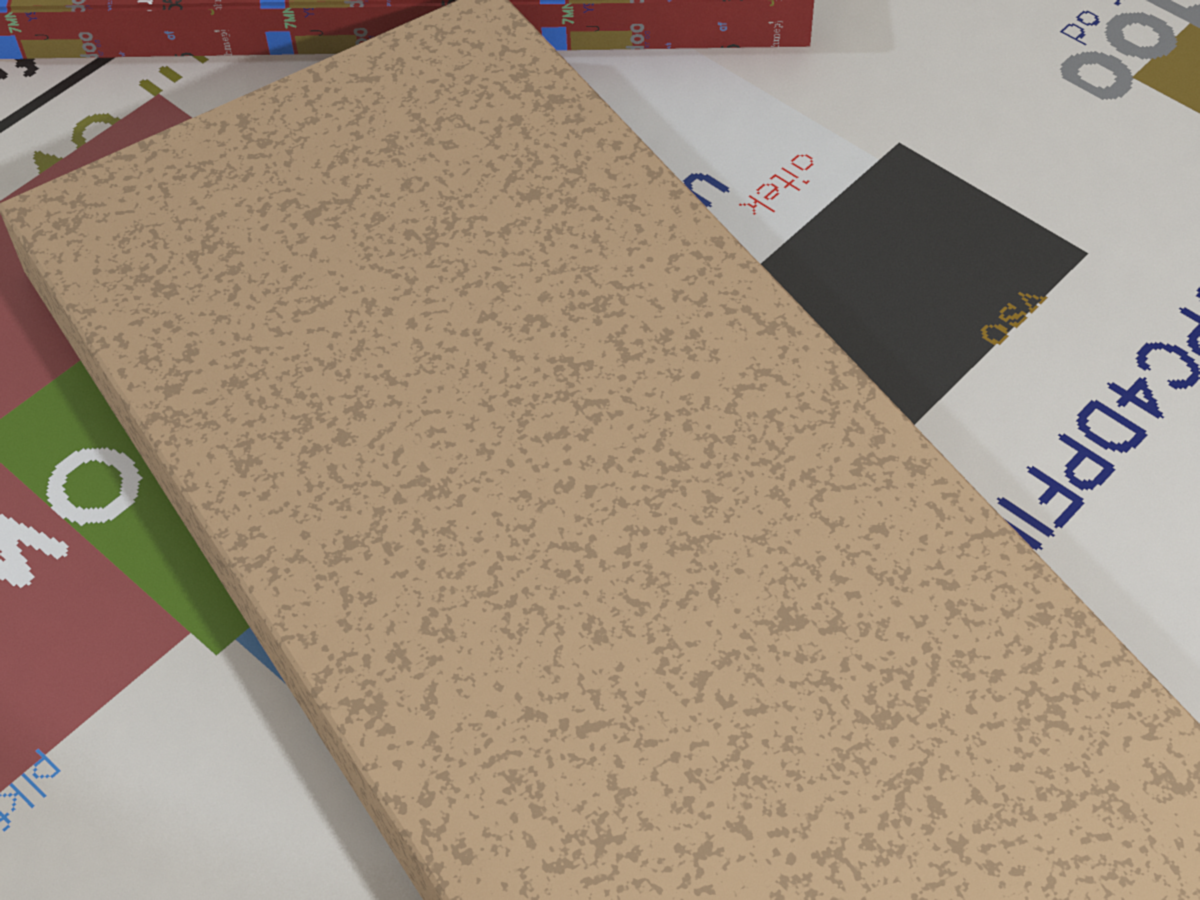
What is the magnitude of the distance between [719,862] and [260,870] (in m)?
0.081

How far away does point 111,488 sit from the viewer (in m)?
0.368

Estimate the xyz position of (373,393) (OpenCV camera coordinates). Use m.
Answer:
(-0.042, -0.011, 0.352)

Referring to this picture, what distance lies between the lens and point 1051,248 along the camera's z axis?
0.399 metres

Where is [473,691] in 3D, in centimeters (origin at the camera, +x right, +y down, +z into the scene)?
(-2.1, 4.0, 31.4)

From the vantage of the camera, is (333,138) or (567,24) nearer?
(333,138)

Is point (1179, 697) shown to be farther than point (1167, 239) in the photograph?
No

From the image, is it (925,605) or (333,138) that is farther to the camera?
(333,138)

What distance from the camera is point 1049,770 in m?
0.303

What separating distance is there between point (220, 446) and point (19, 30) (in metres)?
0.146

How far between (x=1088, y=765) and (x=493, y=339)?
135 mm

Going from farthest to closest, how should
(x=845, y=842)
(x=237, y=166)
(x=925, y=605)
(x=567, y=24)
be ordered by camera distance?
1. (x=567, y=24)
2. (x=237, y=166)
3. (x=925, y=605)
4. (x=845, y=842)

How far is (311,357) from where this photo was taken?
0.357 metres

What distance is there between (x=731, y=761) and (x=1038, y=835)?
50mm

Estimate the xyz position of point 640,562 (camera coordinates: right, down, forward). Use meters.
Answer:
(0.007, 0.020, 0.328)

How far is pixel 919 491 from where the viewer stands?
0.336m

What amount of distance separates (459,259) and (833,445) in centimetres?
8.4

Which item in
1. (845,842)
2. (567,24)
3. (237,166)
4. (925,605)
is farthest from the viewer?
(567,24)

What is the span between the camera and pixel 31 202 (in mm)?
383

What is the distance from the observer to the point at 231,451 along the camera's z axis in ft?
1.131

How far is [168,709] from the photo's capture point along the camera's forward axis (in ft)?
1.110

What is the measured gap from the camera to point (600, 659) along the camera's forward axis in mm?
317

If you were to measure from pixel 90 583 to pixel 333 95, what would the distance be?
0.384 ft
